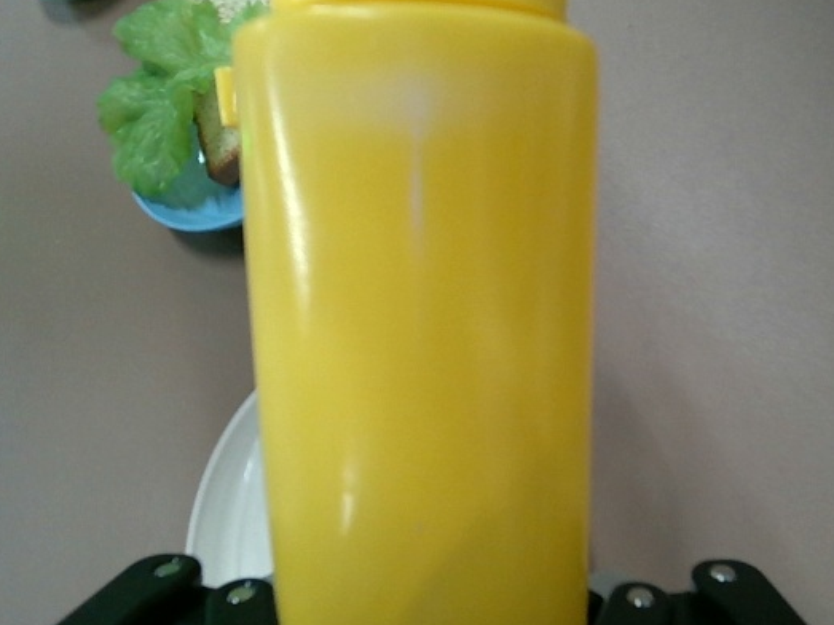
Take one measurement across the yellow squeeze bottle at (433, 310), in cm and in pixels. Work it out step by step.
Actual size: about 4.7 cm
Endpoints: (251, 310), (590, 310)
Size in pixels = 590 - 251 = 339 px
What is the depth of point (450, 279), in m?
0.07
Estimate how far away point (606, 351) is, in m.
0.27
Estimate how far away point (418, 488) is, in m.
0.08
